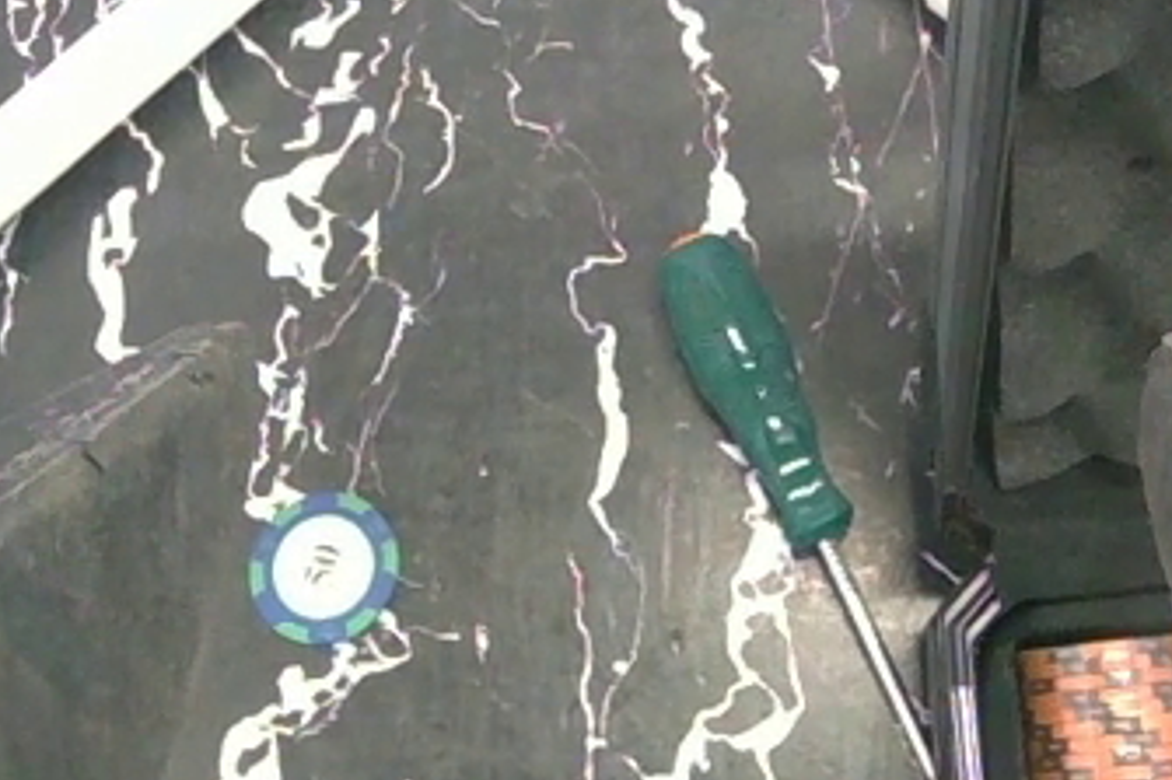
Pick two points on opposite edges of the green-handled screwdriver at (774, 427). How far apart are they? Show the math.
Actual size ≈ 13.8 cm
Opposite edges: (683, 243), (922, 722)
Size in the image = √((922 − 683)² + (722 − 243)²) = 535 px
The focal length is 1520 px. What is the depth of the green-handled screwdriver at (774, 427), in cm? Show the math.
Distance = focal length × actual size ÷ size in the image = 1520 × 13.8 ÷ 535 = 39.2 cm
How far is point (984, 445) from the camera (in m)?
0.334
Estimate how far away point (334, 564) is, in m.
0.402
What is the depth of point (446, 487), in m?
0.410
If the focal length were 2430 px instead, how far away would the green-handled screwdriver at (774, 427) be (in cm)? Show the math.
Distance = focal length × actual size ÷ size in the image = 2430 × 13.8 ÷ 535 = 62.7 cm
